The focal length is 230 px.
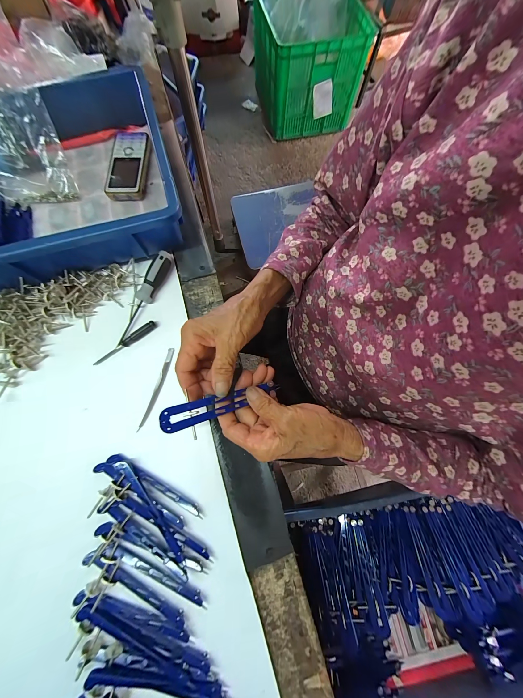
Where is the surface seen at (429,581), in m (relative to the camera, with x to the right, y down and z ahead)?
(0.235, 0.325, 0.319)

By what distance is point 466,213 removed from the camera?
0.462 feet

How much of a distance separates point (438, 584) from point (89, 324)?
0.606 m

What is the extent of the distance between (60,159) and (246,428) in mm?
511

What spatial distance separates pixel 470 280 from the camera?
0.476 feet

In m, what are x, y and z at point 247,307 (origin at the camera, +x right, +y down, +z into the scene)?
(-0.014, -0.040, 0.221)

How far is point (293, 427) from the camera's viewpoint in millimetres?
201

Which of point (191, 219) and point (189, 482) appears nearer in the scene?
point (189, 482)

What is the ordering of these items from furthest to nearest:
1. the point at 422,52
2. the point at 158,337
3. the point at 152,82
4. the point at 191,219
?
the point at 152,82, the point at 191,219, the point at 158,337, the point at 422,52

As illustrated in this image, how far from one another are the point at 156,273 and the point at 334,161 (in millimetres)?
255

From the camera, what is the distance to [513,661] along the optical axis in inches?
13.48

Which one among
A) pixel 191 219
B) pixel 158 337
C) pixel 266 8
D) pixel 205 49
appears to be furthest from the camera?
pixel 205 49

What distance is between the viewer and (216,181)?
4.281 ft

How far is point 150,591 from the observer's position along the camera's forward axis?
233 mm

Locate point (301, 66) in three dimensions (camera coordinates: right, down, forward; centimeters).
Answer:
(18.5, -131.3, 106.2)

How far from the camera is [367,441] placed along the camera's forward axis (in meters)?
0.211

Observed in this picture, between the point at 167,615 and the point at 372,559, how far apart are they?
11.24 inches

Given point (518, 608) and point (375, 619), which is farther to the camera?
point (518, 608)

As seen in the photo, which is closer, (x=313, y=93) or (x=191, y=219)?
(x=191, y=219)

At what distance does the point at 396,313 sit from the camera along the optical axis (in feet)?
0.663

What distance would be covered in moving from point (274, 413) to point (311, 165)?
163.0 cm

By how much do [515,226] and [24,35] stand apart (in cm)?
69.9

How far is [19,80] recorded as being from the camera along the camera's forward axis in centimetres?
32.8
